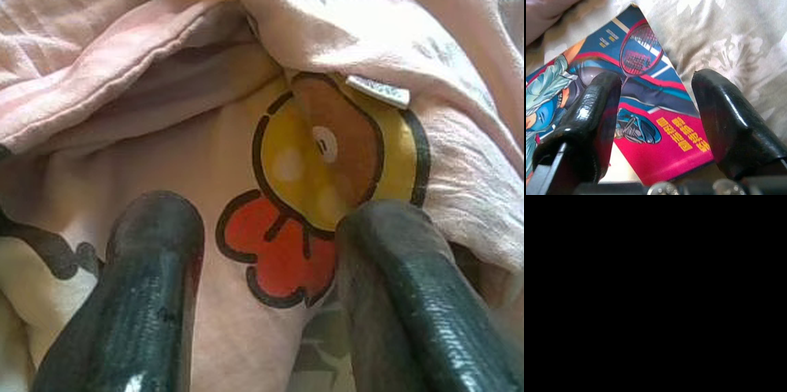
<question>Can you tell how far the spot at pixel 177,4 is from the camera? I need it in millimetres.</question>
<answer>207 mm.</answer>
<question>For the spot at pixel 126,18 and the spot at pixel 4,145, how much farther from the camera is the first? I need it in millimetres.</question>
<answer>46 mm.</answer>
<question>In this picture, how far from the camera is the spot at pixel 413,154? I need it in millimetres.</question>
<answer>178 mm.</answer>
